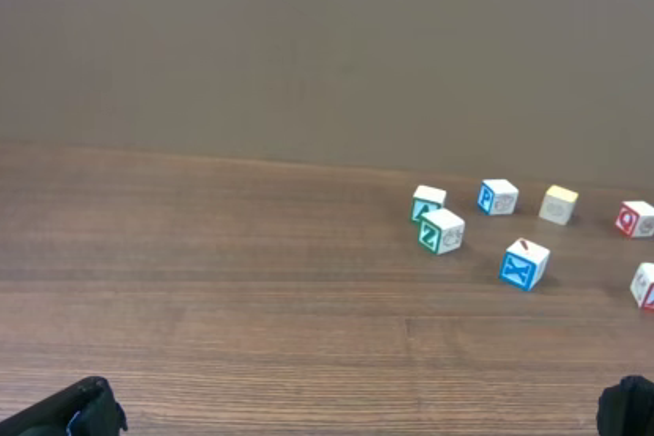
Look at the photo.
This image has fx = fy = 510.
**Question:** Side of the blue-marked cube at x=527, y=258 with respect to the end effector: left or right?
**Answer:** right

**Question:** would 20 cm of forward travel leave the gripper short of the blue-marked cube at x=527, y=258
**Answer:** Yes

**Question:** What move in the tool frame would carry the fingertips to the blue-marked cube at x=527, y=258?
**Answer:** Right by 13.4 cm, down by 14.4 cm, forward by 30.3 cm

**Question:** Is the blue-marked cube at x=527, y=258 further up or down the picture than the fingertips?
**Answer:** Up

